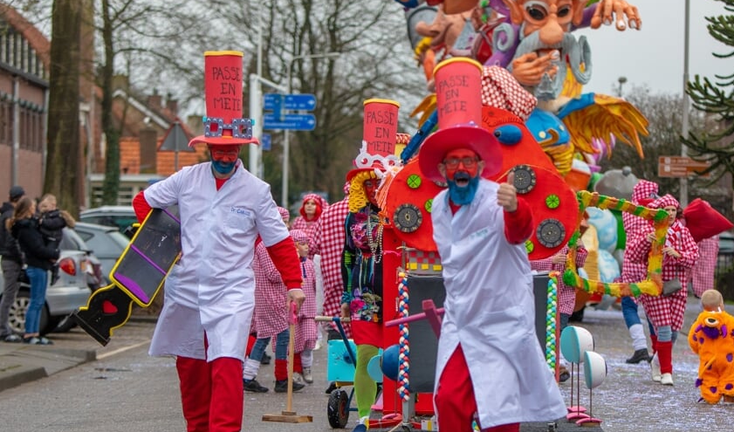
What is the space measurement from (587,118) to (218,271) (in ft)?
24.5

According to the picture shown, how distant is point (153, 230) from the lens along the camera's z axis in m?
9.94

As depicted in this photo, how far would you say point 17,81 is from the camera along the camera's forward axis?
188ft

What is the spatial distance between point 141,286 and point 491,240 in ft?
9.70

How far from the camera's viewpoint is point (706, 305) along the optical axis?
13.8m

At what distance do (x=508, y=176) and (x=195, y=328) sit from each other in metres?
2.27

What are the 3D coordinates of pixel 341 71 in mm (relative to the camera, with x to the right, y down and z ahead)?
(-944, -5416, 59562)

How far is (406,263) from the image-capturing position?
9.46 meters

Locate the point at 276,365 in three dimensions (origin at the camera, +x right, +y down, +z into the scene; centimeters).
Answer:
(-84, 138, 1470)

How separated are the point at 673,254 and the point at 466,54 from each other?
3.54m

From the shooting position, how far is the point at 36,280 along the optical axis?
19.1 meters

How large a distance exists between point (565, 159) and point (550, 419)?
5558 millimetres

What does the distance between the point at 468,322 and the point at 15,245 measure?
12336mm

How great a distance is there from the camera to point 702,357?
1360 centimetres

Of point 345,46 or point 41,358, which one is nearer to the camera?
point 41,358

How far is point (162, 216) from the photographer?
32.7 feet

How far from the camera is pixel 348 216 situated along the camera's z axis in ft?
35.9

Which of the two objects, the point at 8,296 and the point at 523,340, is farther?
the point at 8,296

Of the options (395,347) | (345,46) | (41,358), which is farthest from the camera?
(345,46)

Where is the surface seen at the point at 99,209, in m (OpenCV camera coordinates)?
(-5.18, -0.13, 31.05)

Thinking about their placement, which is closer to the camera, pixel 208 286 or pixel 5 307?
pixel 208 286

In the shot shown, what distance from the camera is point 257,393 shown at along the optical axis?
14.4 m

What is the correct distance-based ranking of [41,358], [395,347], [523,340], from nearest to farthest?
[523,340]
[395,347]
[41,358]
